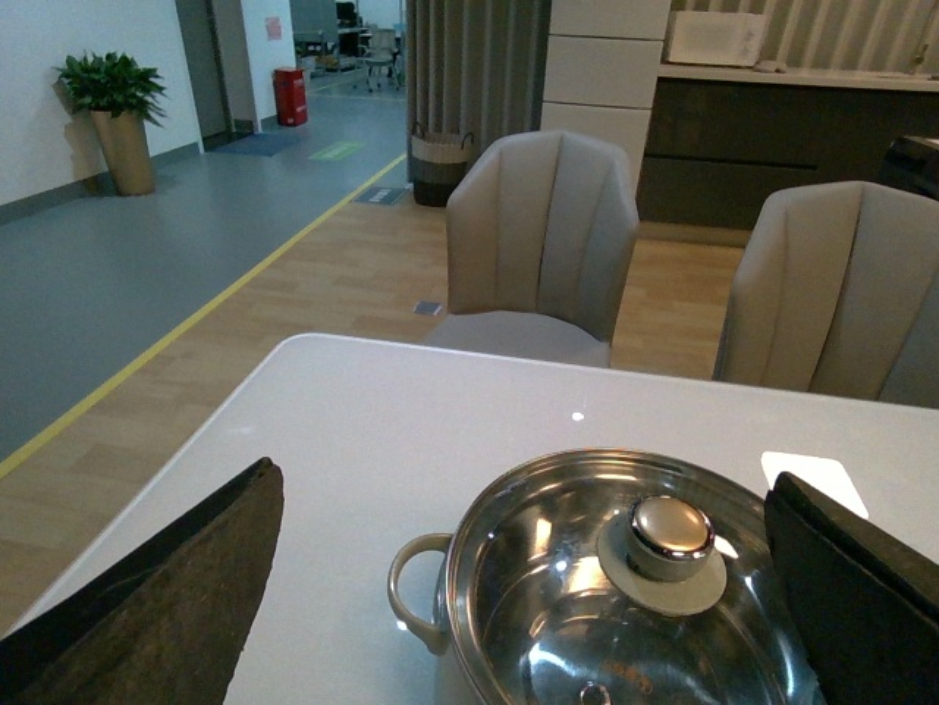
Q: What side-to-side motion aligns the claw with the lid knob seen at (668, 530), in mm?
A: I'd say 95 millimeters right.
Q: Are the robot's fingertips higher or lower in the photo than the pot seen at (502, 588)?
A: The robot's fingertips are higher in the photo.
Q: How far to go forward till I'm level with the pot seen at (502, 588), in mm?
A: 180 millimeters along the approach axis.
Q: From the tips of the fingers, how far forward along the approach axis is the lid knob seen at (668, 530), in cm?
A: 14.1 centimeters.
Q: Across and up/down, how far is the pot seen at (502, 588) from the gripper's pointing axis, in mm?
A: Go 14 millimeters right and 251 millimeters down.
